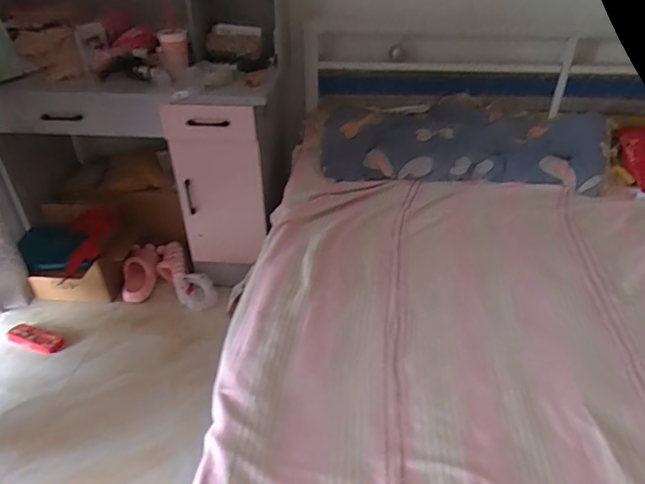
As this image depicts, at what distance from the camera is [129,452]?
4.102ft

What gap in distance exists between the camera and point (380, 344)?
96.5 cm

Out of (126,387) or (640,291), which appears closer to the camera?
(640,291)

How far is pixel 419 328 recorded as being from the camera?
3.301 feet

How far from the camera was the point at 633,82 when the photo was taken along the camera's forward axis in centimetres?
161.6

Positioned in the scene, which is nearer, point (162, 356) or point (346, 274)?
point (346, 274)

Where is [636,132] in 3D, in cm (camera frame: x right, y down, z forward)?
(104.3, -36.4, 159.0)

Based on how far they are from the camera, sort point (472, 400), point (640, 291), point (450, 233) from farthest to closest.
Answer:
point (450, 233), point (640, 291), point (472, 400)

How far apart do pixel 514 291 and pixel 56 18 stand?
137.0cm

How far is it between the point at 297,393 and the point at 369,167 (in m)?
0.878

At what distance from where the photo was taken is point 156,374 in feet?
4.769

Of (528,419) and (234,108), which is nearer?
(528,419)

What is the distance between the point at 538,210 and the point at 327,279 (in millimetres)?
666

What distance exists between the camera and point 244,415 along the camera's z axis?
814 millimetres

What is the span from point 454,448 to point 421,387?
124 millimetres

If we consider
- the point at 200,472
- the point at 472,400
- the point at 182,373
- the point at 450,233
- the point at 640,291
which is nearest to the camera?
the point at 200,472

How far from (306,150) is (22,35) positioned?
0.879m

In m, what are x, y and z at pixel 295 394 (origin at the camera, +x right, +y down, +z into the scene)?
(-0.049, 0.272, 0.857)

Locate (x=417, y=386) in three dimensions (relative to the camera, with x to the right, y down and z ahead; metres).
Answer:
(0.174, 0.265, 0.879)

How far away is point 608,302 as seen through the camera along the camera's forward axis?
1055mm

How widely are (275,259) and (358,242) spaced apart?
0.710ft

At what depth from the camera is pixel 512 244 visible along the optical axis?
4.029 ft

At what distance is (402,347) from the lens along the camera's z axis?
0.961 m
